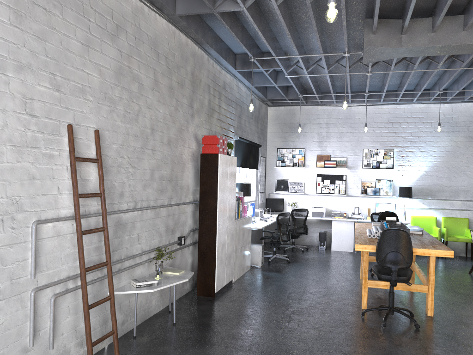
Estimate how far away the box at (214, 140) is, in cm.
593.5
